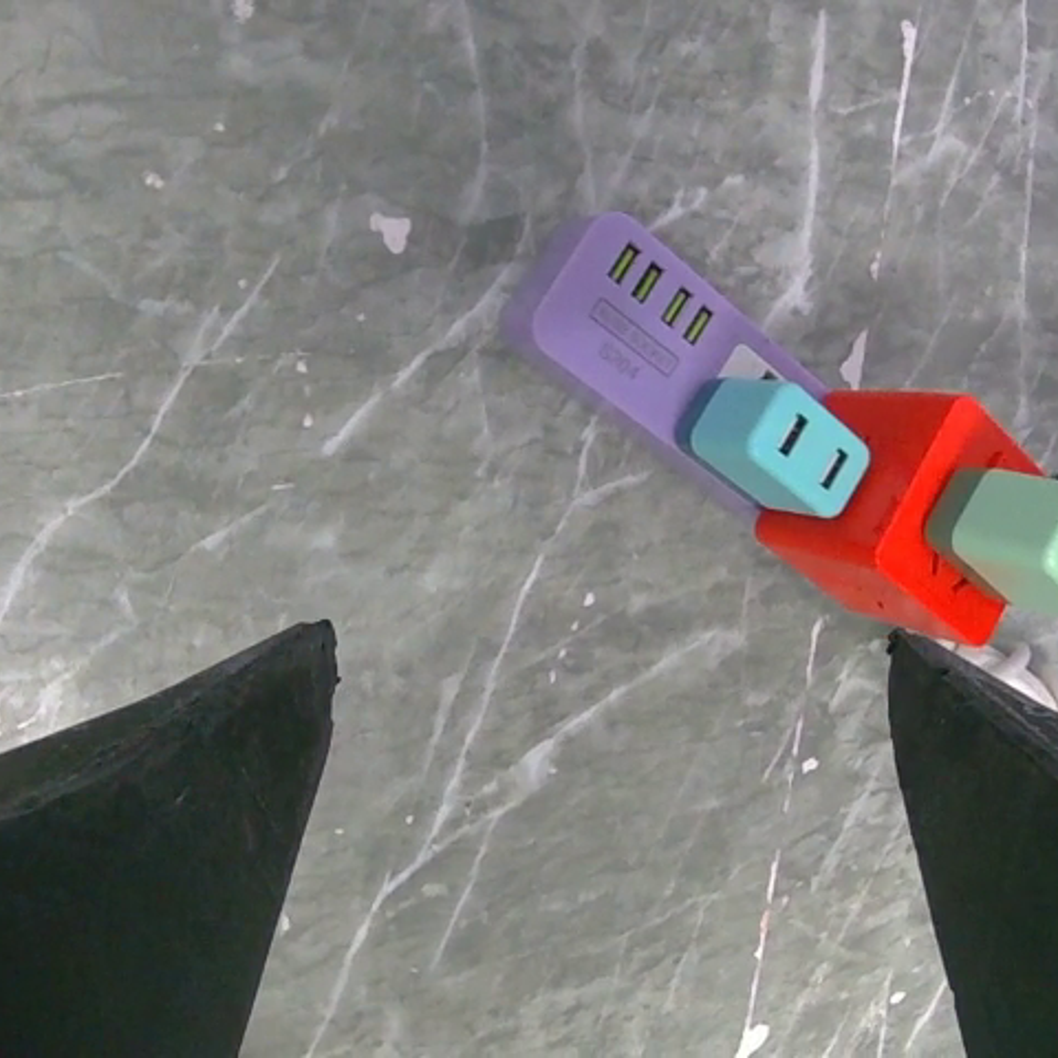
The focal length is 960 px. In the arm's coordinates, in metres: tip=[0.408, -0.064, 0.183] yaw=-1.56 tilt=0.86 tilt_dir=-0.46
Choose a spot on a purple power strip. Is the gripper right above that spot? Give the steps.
Purple power strip: at (620, 320)
Going straight down, the gripper lands at: (381, 517)
Error right in the image ≈ 0.066 m
Error up in the image ≈ 0.061 m
Image right, in the arm's axes = (cos(yaw), sin(yaw)) = (cos(-1.56), sin(-1.56)) = (0.011, -1.000)
Image up, in the arm's axes = (-sin(yaw), cos(yaw)) = (1.000, 0.011)
Move = error right × image right + error up × image up = 0.066 × (0.011, -1.000) + 0.061 × (1.000, 0.011) = (0.062, -0.065) m
Target = tip + move = (0.408, -0.064) + (0.062, -0.065) = (0.470, -0.129) m
Distance to move = √(0.062² + (-0.065)²) = 0.090 m
Lined up (within 0.02 m)? 0.090 ≥ 0.02, so no
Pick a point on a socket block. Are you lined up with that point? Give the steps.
Socket block: at (1030, 530)
Going straight down, the gripper lands at: (381, 517)
Error right in the image ≈ 0.136 m
Error up in the image ≈ 0.006 m
Image right, in the arm's axes = (cos(yaw), sin(yaw)) = (cos(-1.56), sin(-1.56)) = (0.011, -1.000)
Image up, in the arm's axes = (-sin(yaw), cos(yaw)) = (1.000, 0.011)
Move = error right × image right + error up × image up = 0.136 × (0.011, -1.000) + 0.006 × (1.000, 0.011) = (0.007, -0.136) m
Target = tip + move = (0.408, -0.064) + (0.007, -0.136) = (0.415, -0.200) m
Distance to move = √(0.007² + (-0.136)²) = 0.136 m
Lined up (within 0.02 m)? 0.136 ≥ 0.02, so no
